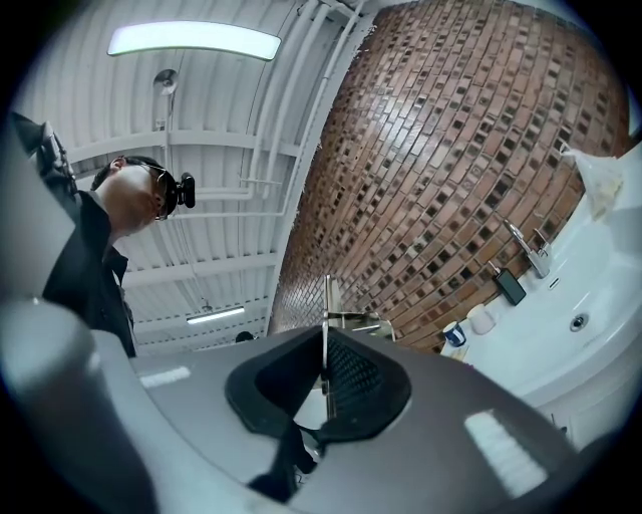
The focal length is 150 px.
What's the distance between the spot at pixel (234, 263) and the spot at pixel (212, 285)?
A. 2.58m
B. 1.16m
C. 1.73m
D. 0.78m
D. 0.78m
Work out how far the spot at pixel (212, 285) is from the camera's viewpoint.
A. 3.76m
B. 1.54m
C. 2.40m
C. 2.40m
camera to the spot at pixel (312, 138) distance pls
A. 0.30m
B. 1.20m
C. 2.43m
D. 0.60m
B. 1.20m
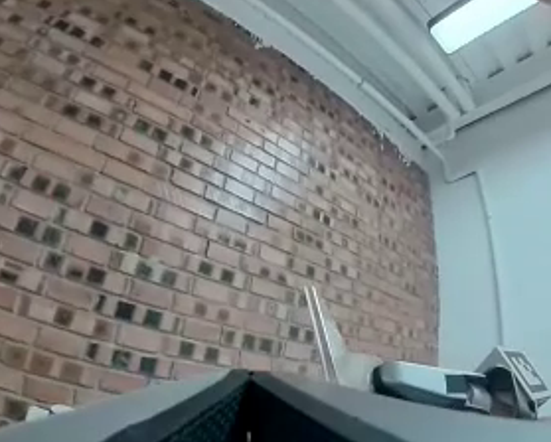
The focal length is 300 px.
What's the distance between the spot at pixel (267, 127) and the spot at pixel (419, 10)?
A. 2.20m
B. 3.82m
C. 1.27m
D. 6.64m
C. 1.27m
Work out how far the spot at pixel (364, 150) is from the camera's viewpoint.
A. 3.27m
B. 13.44m
C. 1.61m
D. 6.62m
C. 1.61m
camera to the spot at pixel (234, 64) distance pls
A. 1.18m
B. 3.31m
C. 1.98m
D. 5.54m
A. 1.18m
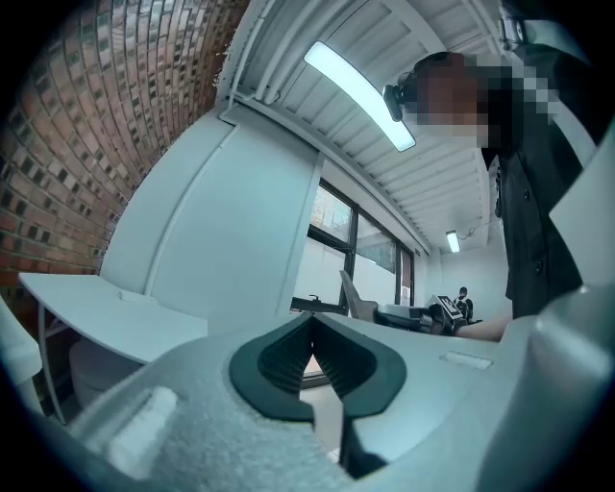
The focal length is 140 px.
What's the distance between the spot at pixel (282, 106) and the spot at pixel (185, 249)?
A. 1.80m
B. 3.42m
C. 6.50m
D. 0.95m
A. 1.80m
Work out how far the spot at pixel (191, 318) is from the camera's viewpoint.
A. 0.67m
B. 1.29m
A. 0.67m
camera to the spot at pixel (443, 223) distance pls
A. 2.55m
B. 4.55m
A. 2.55m
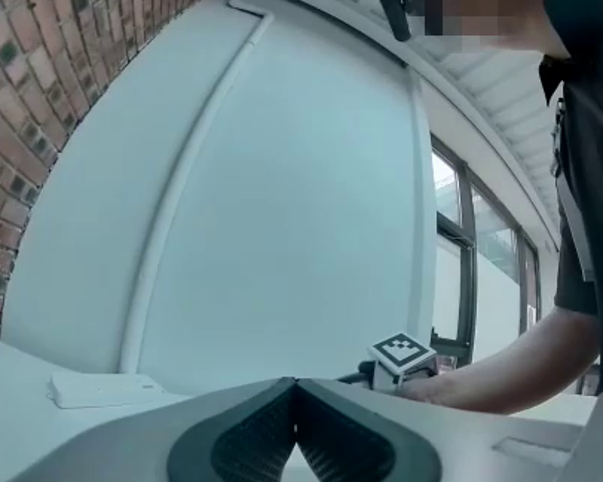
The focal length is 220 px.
What's the distance between the spot at pixel (425, 292) and the spot at pixel (125, 95)?
A. 1.27m
B. 2.62m
C. 5.40m
D. 11.12m
A. 1.27m
Work out how far the spot at pixel (268, 223) is from the camera's viewpoint.
A. 0.64m
B. 0.14m
C. 0.06m
D. 0.30m
A. 0.64m
camera to the spot at pixel (412, 91) distance pls
A. 1.23m
B. 2.02m
A. 1.23m
